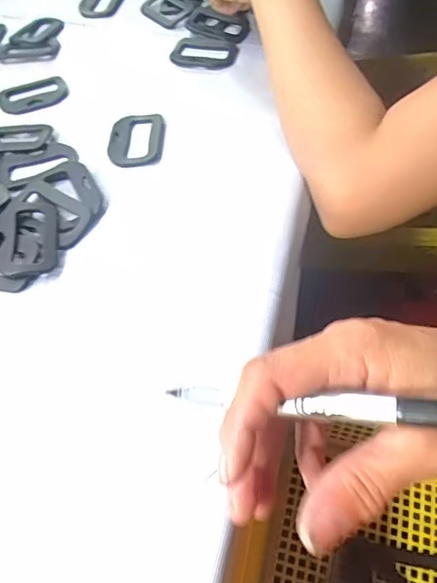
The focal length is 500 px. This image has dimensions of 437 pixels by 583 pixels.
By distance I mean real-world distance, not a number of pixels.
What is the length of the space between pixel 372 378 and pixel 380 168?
0.181 metres

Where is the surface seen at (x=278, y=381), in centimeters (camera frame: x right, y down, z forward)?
(2.2, 3.3, 18.6)

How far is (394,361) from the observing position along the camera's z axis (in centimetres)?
18.6

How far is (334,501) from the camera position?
0.560ft

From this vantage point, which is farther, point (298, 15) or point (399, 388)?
point (298, 15)

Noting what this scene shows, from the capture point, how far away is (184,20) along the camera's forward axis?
0.485 m

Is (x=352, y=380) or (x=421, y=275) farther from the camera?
(x=421, y=275)

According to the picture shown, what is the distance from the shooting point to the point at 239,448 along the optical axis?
0.595 feet

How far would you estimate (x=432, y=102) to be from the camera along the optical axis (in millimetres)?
315

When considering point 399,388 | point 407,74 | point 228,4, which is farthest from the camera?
point 407,74

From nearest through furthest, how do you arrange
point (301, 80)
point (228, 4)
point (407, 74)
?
1. point (301, 80)
2. point (228, 4)
3. point (407, 74)

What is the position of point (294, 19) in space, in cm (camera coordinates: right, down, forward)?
(5.6, -20.2, 36.6)

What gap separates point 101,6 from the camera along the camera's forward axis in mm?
517

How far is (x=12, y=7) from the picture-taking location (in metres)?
0.534

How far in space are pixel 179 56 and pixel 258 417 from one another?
1.250 feet

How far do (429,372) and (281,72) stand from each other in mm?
263

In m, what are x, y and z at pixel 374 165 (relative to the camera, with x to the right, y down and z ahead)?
(0.100, -0.081, 0.322)

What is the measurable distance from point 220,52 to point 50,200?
0.228 meters

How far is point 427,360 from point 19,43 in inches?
19.06

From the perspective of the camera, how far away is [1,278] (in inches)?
12.42

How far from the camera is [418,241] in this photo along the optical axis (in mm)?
518

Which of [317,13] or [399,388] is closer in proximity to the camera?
[399,388]

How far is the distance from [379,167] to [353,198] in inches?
1.07
